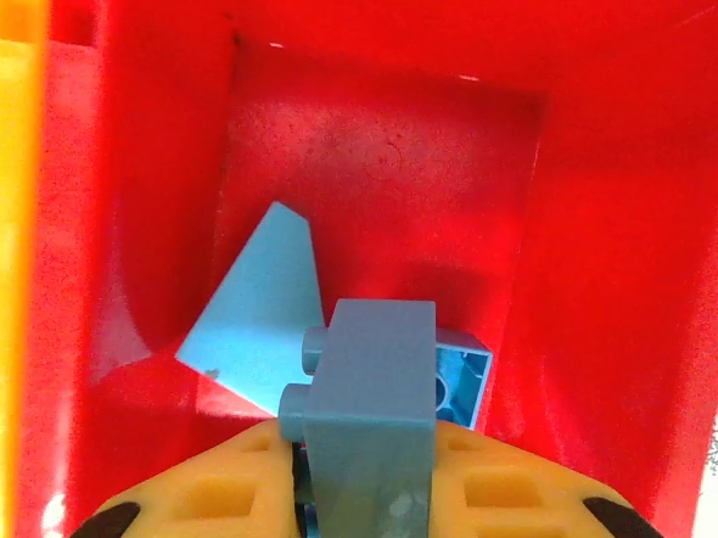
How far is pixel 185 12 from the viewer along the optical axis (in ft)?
0.322

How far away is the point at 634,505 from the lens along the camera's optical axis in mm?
94

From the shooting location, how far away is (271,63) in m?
0.139

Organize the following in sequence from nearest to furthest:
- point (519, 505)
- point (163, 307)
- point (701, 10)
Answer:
point (519, 505) < point (701, 10) < point (163, 307)

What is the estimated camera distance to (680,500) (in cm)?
8.9

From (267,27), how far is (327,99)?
27 millimetres

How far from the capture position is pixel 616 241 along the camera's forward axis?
4.27 inches

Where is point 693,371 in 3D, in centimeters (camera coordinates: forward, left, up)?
(8.5, -6.0, -1.8)

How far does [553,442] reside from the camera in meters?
0.124

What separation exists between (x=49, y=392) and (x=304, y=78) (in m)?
0.107

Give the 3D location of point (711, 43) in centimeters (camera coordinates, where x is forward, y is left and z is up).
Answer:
(8.6, -6.4, 4.1)

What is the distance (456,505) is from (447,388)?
7.6 centimetres

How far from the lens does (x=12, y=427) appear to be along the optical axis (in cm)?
7.7

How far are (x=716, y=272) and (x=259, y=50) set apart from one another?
0.125m

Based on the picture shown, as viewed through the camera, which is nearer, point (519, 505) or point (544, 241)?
point (519, 505)

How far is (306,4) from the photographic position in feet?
0.363

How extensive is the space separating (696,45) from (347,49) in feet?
0.274

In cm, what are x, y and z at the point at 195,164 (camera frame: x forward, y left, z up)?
(11.9, 4.1, 2.6)

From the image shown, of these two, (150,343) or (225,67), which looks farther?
(225,67)

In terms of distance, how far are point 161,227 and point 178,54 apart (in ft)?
0.120

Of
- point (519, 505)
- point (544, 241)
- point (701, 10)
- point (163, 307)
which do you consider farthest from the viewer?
point (544, 241)

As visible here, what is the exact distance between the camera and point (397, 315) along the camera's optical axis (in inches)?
3.55
